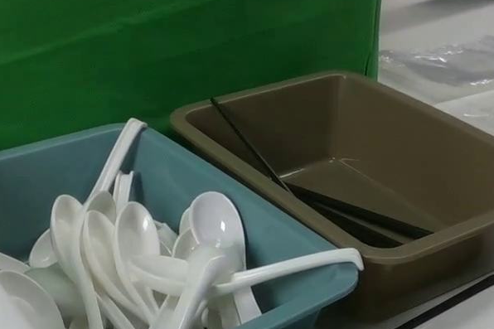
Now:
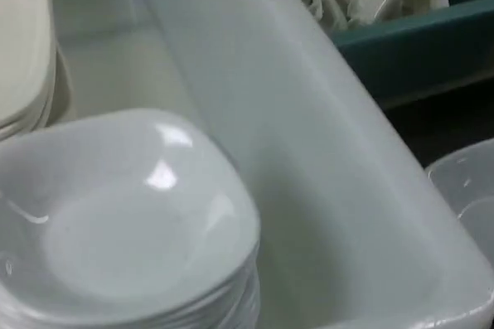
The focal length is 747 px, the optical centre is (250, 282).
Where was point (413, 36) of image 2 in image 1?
out of view
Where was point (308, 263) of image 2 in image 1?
out of view
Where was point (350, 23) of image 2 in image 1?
out of view
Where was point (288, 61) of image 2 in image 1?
out of view
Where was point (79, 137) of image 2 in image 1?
out of view
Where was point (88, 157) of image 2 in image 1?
out of view
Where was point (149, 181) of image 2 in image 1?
out of view
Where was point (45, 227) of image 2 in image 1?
out of view
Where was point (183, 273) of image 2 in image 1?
out of view
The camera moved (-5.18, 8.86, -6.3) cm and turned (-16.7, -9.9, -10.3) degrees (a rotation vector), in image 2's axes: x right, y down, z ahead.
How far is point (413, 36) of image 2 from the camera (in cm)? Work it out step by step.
In image 1: out of view, so can't triangulate
Estimated depth: about 51.1 cm
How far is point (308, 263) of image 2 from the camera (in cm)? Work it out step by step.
In image 1: out of view, so can't triangulate
Estimated depth: about 43.6 cm
